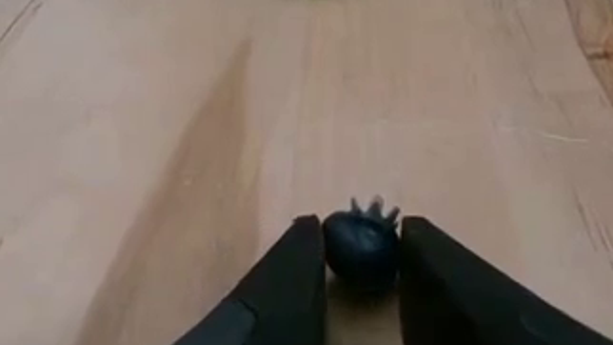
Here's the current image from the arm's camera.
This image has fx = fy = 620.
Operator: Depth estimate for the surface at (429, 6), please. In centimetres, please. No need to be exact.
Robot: Depth: 18 centimetres.
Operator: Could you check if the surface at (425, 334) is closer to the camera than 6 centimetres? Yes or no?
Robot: No
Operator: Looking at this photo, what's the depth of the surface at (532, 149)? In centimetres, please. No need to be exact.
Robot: It's about 13 centimetres away.
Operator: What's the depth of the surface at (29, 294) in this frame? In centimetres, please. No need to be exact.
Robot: Depth: 12 centimetres.
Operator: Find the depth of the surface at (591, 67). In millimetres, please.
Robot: Its depth is about 151 millimetres.
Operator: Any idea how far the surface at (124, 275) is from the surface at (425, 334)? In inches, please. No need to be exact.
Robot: approx 2 inches
